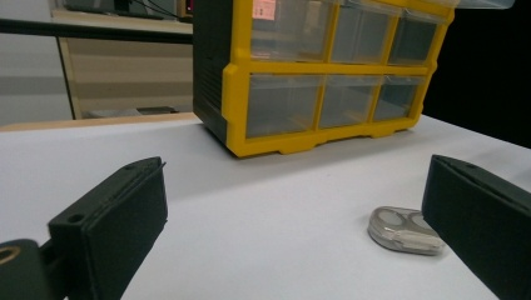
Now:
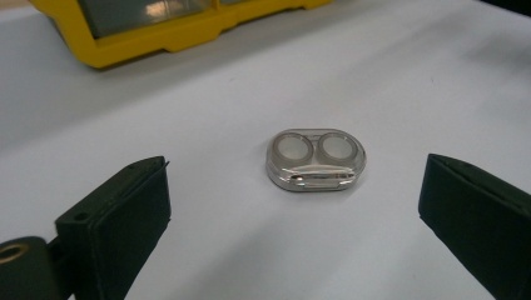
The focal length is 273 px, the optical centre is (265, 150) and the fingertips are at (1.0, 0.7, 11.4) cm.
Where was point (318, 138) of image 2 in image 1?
[408, 214]
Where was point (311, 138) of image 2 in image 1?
[402, 214]
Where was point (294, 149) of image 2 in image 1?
[391, 219]
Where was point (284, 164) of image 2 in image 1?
[386, 226]
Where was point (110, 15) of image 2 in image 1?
[255, 126]
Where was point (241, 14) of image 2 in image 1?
[330, 135]
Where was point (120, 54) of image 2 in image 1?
[255, 150]
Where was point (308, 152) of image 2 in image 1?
[402, 222]
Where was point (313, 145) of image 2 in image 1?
[405, 218]
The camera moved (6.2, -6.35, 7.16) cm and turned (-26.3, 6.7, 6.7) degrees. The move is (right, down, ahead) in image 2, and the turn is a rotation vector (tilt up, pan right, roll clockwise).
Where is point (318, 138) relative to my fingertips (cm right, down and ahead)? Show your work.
Match in image 1: (408, 214)
Lens distortion: small
Corrected for the turn = (408, 214) rotated by (26.3, -6.7, -6.7) degrees = (370, 72)
Parallax in y = 72 − 138 = -66 px
Pixels from centre = 72 − 150 = -78 px
Depth = (focal length × move down − pixels from centre × move ahead) / parallax = (273 × (-6.35) − (-78) × 7.16) / (-66) = (-1733.55 − (-558.48)) / (-66) = -1175.07 / (-66) = 17.8 cm
Right of the camera = (x − centre x) × depth / focal length = (318 − 265) × 17.8 / 273 = 3.5 cm
Down from the camera = (y − centre y) × depth / focal length = (138 − 150) × 17.8 / 273 = -0.8 cm
Offset = (right, down, depth) − fingertips = (3.5, -0.8, 17.8) − (1.0, 0.7, 11.4) = (2.5, -1.5, 6.4) cm
Would closing now pinch that exact spot? no
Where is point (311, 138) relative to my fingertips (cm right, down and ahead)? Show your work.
Match in image 1: (402, 214)
Lens distortion: small
Corrected for the turn = (402, 214) rotated by (26.3, -6.7, -6.7) degrees = (364, 72)
Parallax in y = 72 − 138 = -66 px
Pixels from centre = 72 − 150 = -78 px
Depth = (focal length × move down − pixels from centre × move ahead) / parallax = (273 × (-6.35) − (-78) × 7.16) / (-66) = (-1733.55 − (-558.48)) / (-66) = -1175.07 / (-66) = 17.8 cm
Right of the camera = (x − centre x) × depth / focal length = (311 − 265) × 17.8 / 273 = 3.0 cm
Down from the camera = (y − centre y) × depth / focal length = (138 − 150) × 17.8 / 273 = -0.8 cm
Offset = (right, down, depth) − fingertips = (3.0, -0.8, 17.8) − (1.0, 0.7, 11.4) = (2.0, -1.5, 6.4) cm
Would closing now pinch that exact spot? no
